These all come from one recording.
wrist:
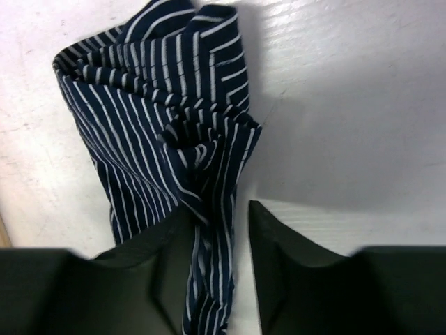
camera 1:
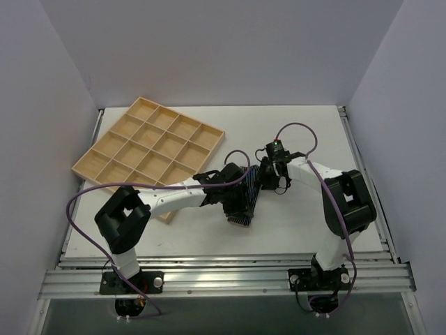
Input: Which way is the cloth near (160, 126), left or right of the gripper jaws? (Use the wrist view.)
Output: left
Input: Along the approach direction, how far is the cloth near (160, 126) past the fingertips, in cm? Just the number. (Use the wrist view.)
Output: 1.8
